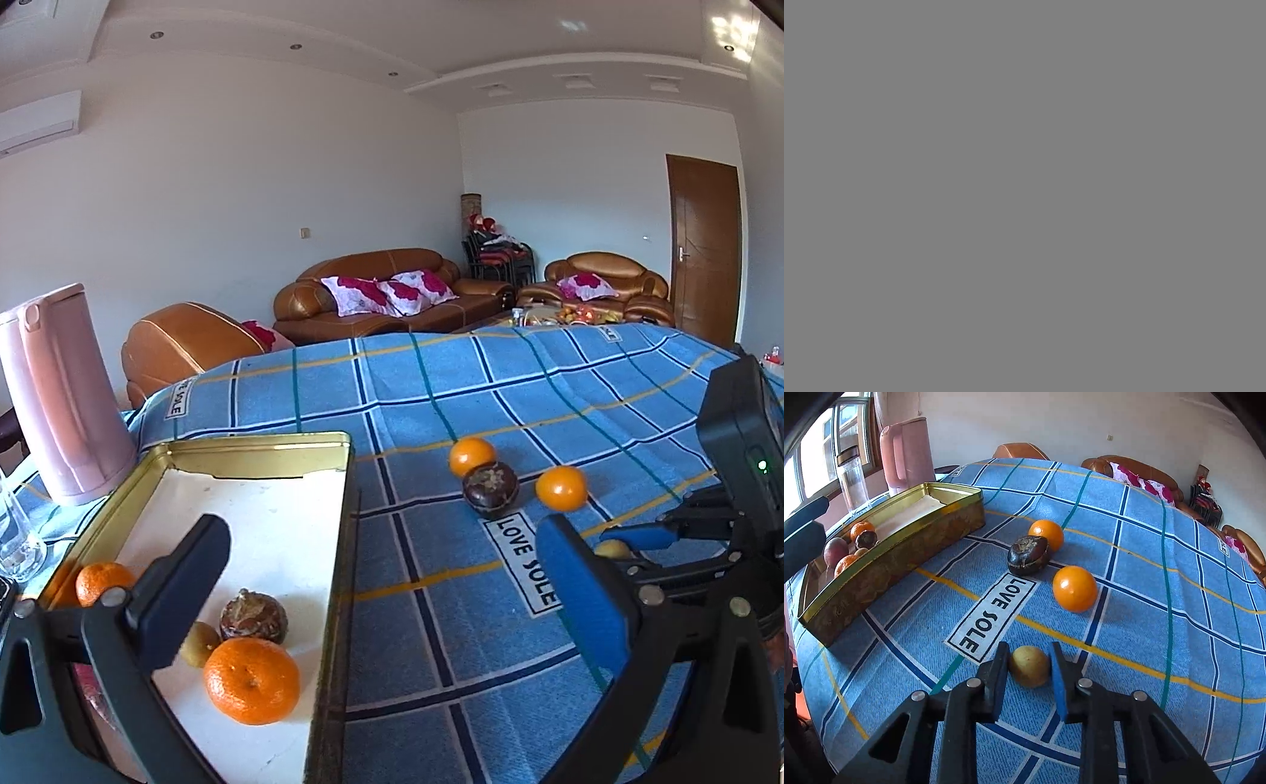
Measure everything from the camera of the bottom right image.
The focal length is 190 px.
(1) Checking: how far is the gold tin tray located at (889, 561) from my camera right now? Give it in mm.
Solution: 149 mm
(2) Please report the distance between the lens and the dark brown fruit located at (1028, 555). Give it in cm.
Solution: 16.1 cm
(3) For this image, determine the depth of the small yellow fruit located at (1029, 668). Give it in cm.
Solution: 9.9 cm
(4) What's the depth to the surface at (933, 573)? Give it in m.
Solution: 0.176 m
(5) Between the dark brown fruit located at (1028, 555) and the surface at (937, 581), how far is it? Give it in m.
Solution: 0.093 m
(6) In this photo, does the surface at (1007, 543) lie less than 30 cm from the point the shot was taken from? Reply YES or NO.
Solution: YES
